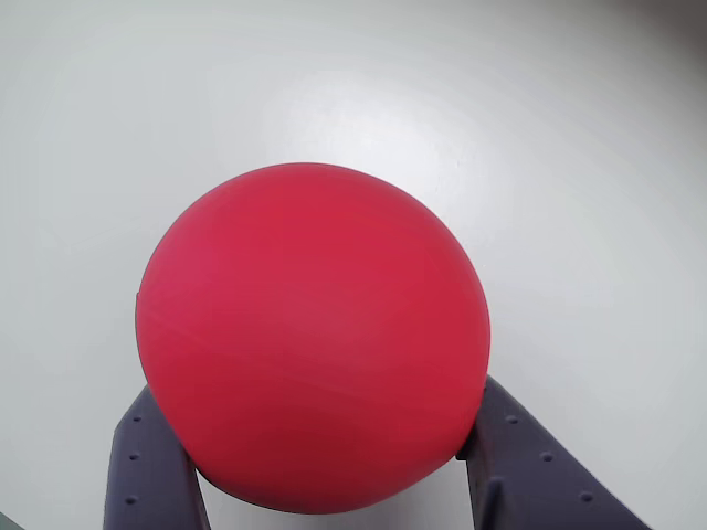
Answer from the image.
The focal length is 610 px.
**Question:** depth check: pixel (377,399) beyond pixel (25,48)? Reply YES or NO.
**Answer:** NO

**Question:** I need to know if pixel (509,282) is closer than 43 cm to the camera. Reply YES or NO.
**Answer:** YES

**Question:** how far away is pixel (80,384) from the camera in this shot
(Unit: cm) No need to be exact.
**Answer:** Depth: 23 cm.

